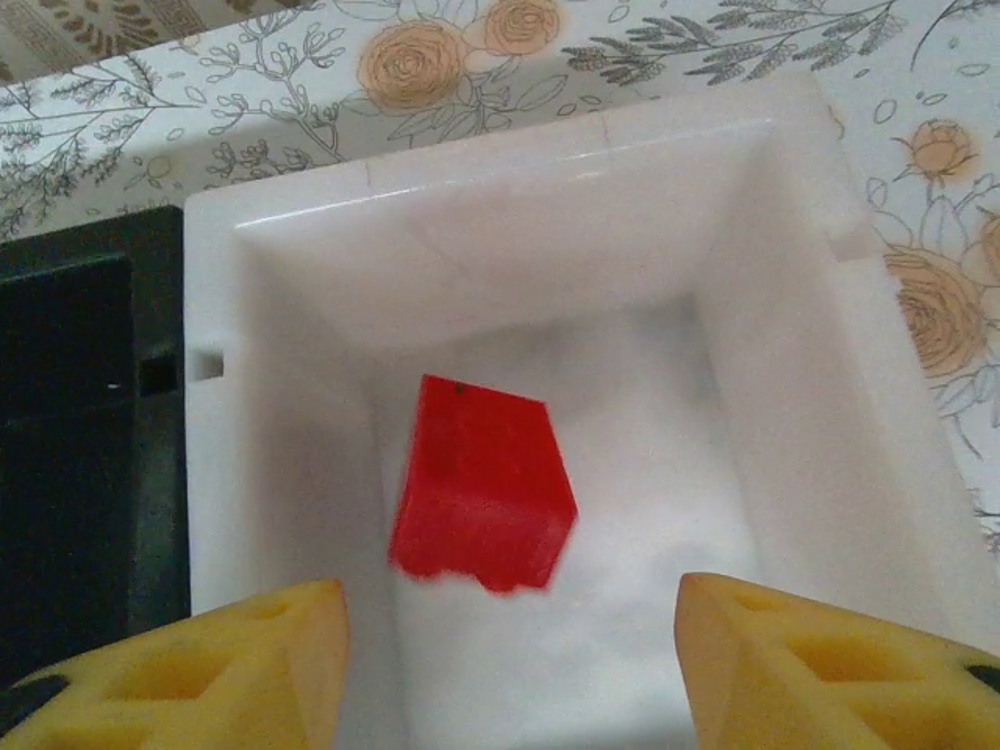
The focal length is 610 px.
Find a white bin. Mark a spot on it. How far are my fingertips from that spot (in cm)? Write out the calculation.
Where the fingertips would meet: at (512, 606), depth ≈ 9.3 cm
White bin: at (661, 269), depth ≈ 16.7 cm
Forward = object depth − fingertip depth = 16.7 − 9.3 = 7.4 cm
Right of the fingertips ≈ 4.2 cm
Down from the fingertips ≈ -6.4 cm
Distance = √(forward² + right² + down²) = √(7.4² + 4.2² + (-6.4)²) = 10.6 cm
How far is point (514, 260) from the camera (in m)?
0.150
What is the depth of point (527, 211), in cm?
13.4
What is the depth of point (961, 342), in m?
0.170
